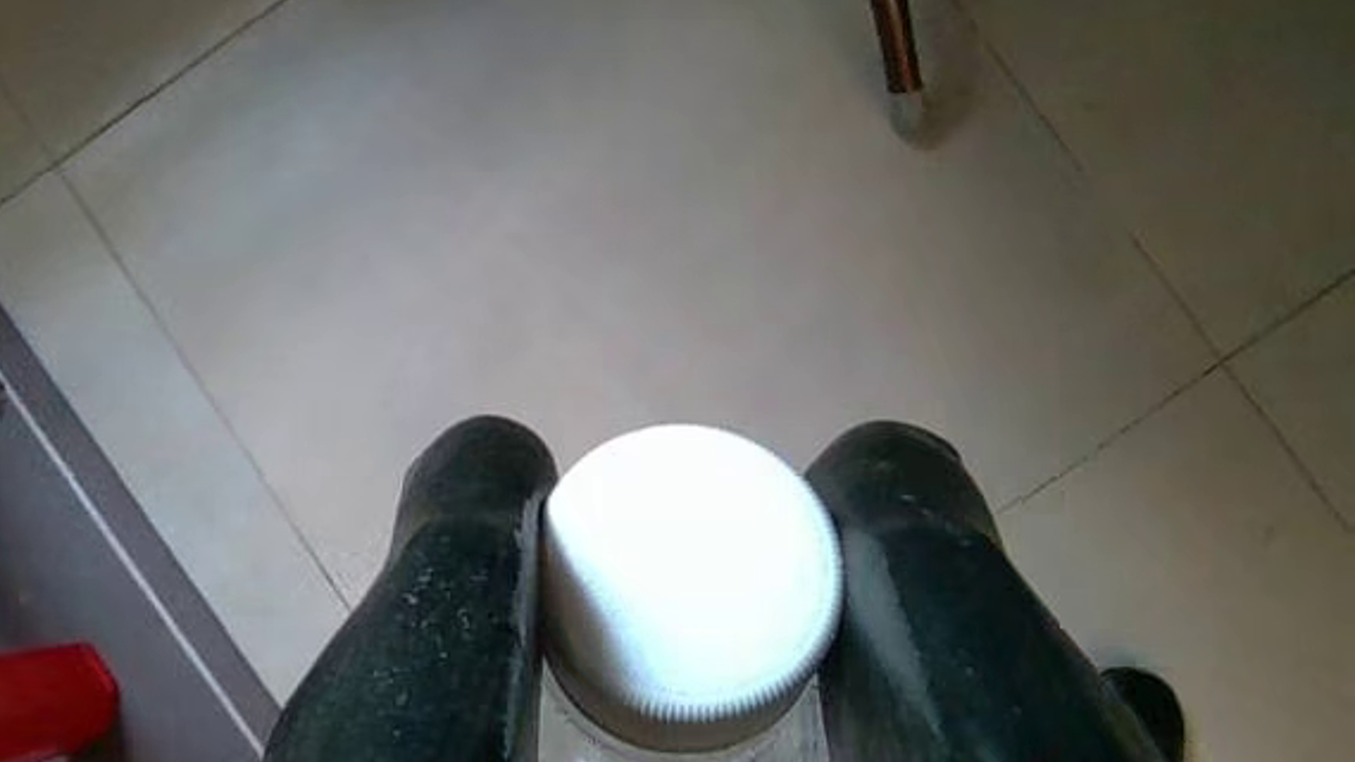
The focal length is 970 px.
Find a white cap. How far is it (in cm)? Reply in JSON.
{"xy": [689, 546], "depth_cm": 8.1}
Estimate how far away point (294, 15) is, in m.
0.689
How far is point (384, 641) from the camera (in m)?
0.062
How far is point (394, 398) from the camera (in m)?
0.668
